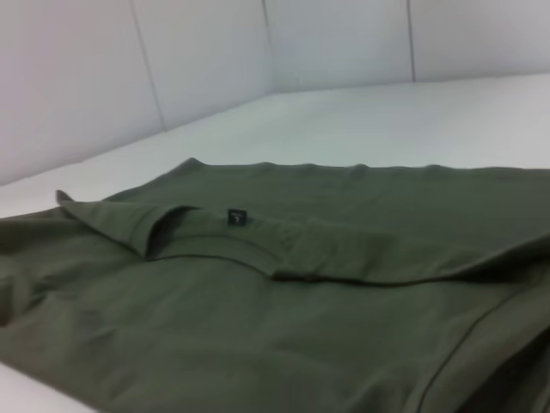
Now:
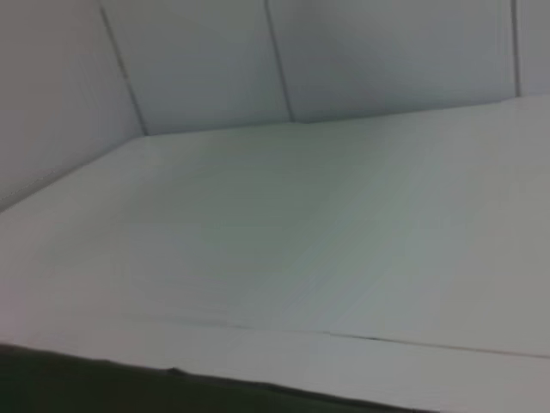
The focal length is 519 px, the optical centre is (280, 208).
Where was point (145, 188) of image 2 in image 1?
[288, 118]
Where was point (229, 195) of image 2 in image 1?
[361, 120]
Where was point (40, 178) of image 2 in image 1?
[200, 112]
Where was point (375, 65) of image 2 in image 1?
[500, 31]
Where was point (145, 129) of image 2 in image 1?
[283, 87]
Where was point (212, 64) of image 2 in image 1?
[350, 29]
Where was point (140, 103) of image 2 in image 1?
[281, 65]
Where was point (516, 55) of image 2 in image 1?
out of view
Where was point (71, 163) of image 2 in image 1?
[223, 105]
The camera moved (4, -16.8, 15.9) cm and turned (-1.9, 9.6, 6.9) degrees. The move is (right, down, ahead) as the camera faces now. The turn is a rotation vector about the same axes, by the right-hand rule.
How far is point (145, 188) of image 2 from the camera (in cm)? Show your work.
In image 1: (288, 118)
Lens distortion: small
Without the rotation = (288, 118) rotated by (1.9, -9.6, -6.9) degrees = (188, 104)
Disparity in y = 104 - 188 = -84 px
Pixels from centre = 104 - 208 = -104 px
Depth = (focal length * move down - pixels from centre * move ahead) / disparity = (519 * (-16.8) - (-104) * 15.9) / (-84) = (-8719.2 - (-1653.6)) / (-84) = -7065.6 / (-84) = 84.1 cm
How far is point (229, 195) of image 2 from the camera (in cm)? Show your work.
In image 1: (361, 120)
Lens distortion: small
Without the rotation = (361, 120) rotated by (1.9, -9.6, -6.9) degrees = (262, 99)
Disparity in y = 99 - 195 = -96 px
Pixels from centre = 99 - 208 = -109 px
Depth = (focal length * move down - pixels from centre * move ahead) / disparity = (519 * (-16.8) - (-109) * 15.9) / (-96) = (-8719.2 - (-1733.1)) / (-96) = -6986.1 / (-96) = 72.8 cm
